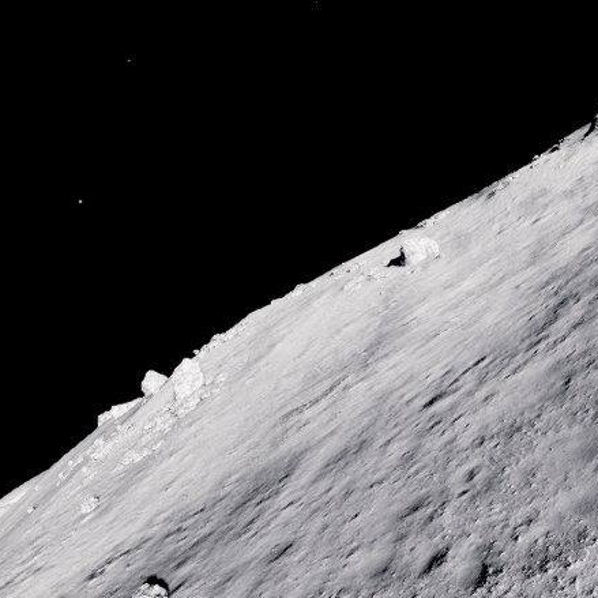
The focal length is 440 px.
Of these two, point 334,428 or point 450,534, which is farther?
point 334,428

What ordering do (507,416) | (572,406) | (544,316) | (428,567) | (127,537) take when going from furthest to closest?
1. (127,537)
2. (544,316)
3. (507,416)
4. (572,406)
5. (428,567)

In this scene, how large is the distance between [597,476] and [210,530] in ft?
43.2

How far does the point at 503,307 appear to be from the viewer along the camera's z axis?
19029mm

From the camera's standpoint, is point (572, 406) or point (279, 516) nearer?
point (572, 406)

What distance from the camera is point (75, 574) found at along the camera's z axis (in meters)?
19.9

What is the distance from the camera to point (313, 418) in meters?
20.4

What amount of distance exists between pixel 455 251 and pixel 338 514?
1139 inches

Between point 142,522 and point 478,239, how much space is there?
101 feet

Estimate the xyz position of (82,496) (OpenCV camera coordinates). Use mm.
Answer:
(-16335, 15121, 32686)

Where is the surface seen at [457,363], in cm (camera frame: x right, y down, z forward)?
(607, 251, 1619)

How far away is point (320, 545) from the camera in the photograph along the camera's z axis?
10.1 meters

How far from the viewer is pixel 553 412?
9.37 meters

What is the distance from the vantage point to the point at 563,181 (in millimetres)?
37322

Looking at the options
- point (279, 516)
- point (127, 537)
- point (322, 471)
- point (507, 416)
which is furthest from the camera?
point (127, 537)

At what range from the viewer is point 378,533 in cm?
912

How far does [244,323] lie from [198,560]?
1488 inches

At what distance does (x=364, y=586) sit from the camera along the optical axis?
777 cm

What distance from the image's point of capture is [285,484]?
1530cm

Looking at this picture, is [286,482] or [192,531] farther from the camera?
[192,531]

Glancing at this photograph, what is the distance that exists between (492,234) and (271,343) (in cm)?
2047

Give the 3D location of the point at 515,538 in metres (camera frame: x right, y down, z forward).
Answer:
(3.56, 3.95, 6.63)

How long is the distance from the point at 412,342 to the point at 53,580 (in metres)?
21.4
